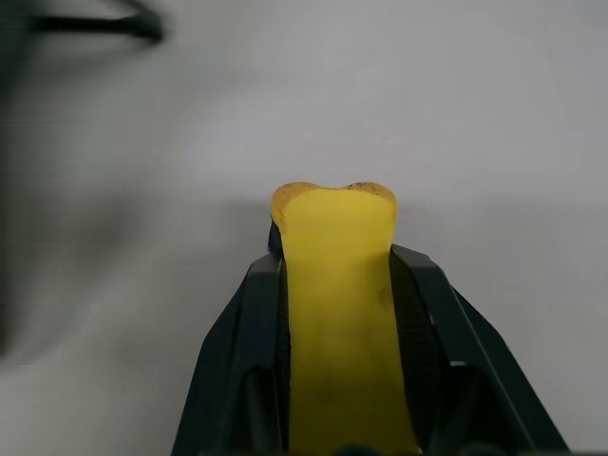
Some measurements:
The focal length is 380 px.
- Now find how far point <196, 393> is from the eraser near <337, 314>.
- About 1.5 inches.
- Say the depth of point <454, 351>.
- About 2.4 inches.
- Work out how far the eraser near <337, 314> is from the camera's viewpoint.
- About 3.4 inches.
